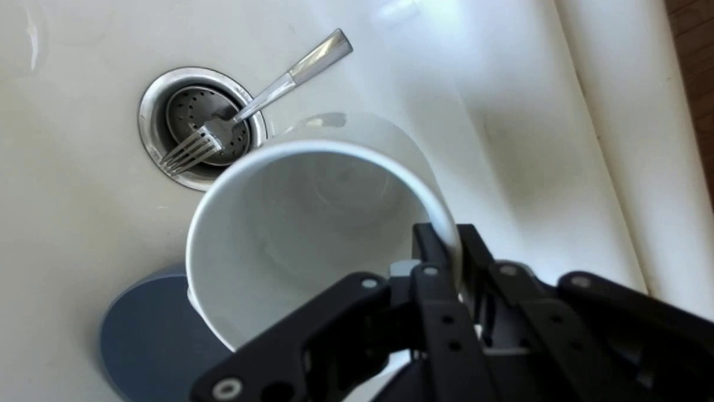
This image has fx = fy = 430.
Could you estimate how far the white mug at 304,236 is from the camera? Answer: Maybe 22.8 centimeters.
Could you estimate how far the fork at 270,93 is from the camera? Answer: Maybe 38.5 centimeters.
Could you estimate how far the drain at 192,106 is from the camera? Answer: Maybe 39.9 centimeters.
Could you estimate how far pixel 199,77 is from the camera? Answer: Maybe 38.4 centimeters.
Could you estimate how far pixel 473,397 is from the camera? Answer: Maybe 7.2 centimeters.
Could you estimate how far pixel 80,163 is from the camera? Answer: Maybe 41.9 centimeters.
